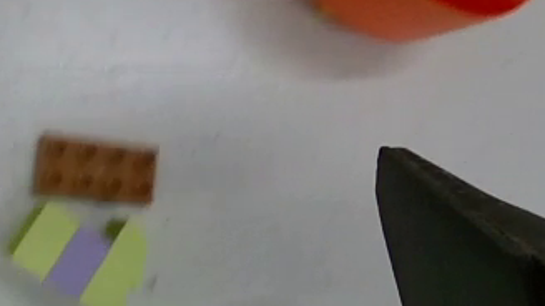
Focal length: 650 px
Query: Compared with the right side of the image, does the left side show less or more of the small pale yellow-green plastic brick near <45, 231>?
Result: More.
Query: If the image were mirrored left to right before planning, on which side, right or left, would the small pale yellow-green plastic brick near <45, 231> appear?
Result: Right.
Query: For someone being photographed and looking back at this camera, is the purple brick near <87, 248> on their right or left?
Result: Right.
